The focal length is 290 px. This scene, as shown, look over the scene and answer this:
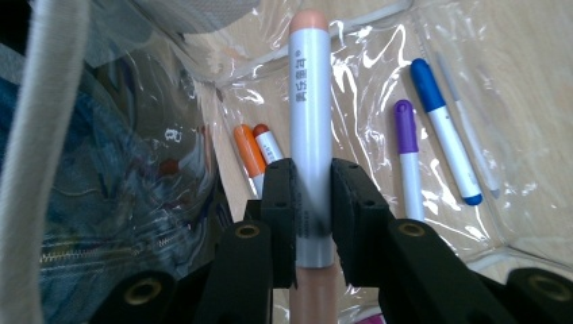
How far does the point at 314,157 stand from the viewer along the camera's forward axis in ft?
0.362

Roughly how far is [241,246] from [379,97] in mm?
233

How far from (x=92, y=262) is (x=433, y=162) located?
0.288 m

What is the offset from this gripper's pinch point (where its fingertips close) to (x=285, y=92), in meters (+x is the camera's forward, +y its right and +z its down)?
(0.154, -0.009, -0.070)

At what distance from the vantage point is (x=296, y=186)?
11.1cm

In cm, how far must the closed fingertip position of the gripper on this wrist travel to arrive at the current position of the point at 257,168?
14.3

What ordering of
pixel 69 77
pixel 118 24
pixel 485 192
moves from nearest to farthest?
1. pixel 69 77
2. pixel 118 24
3. pixel 485 192

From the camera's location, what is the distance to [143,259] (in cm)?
27.6

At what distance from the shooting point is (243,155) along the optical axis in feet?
0.838

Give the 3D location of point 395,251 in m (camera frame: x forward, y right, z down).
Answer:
(0.066, 0.025, 0.020)

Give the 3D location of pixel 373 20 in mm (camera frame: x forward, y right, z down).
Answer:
(263, 79, -127)

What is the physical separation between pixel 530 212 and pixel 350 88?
19.5 centimetres

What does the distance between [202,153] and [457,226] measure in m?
0.240

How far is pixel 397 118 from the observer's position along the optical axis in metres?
0.255

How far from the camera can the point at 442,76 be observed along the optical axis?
26.4 cm

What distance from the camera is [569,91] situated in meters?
0.262

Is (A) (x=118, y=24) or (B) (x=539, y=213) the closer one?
(A) (x=118, y=24)

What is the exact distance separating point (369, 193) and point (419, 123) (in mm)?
209

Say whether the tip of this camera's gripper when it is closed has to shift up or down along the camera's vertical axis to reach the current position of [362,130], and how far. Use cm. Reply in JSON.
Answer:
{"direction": "up", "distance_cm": 3.5}

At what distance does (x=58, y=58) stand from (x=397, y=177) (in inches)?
9.87

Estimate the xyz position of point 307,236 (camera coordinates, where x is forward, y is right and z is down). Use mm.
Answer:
(106, 8, 27)

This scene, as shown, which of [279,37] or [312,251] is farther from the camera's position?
[279,37]

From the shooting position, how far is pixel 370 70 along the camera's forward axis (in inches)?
10.45

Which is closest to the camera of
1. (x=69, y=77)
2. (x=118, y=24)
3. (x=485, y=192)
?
(x=69, y=77)

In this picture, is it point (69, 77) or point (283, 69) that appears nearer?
point (69, 77)

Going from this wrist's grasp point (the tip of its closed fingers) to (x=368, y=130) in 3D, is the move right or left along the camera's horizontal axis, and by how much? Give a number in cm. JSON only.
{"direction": "right", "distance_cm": 6.5}

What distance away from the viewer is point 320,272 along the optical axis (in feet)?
0.343
